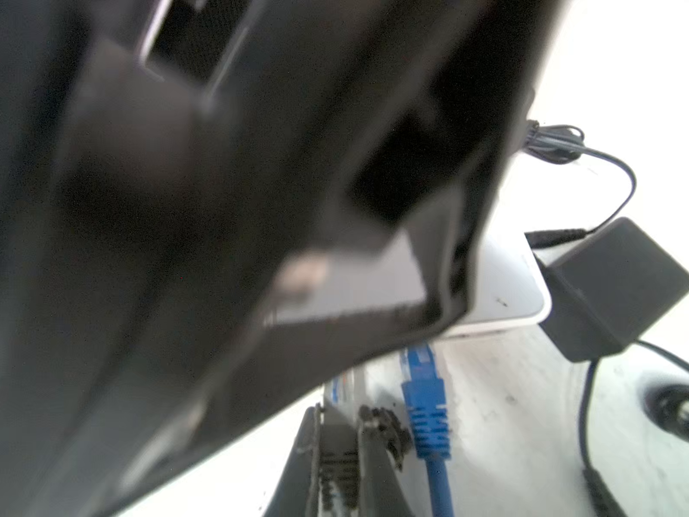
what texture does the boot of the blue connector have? ridged, with raised segments
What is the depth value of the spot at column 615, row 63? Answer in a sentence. Relative to the camera, the spot at column 615, row 63 sits at a depth of 22.3 cm.
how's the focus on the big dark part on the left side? It's blurry and out of focus.
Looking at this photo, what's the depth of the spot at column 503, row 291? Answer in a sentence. The estimated depth of the spot at column 503, row 291 from the camera is 11.1 cm.
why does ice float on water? Ice is less dense than liquid water because its molecules spread out into an open crystal structure when it freezes.
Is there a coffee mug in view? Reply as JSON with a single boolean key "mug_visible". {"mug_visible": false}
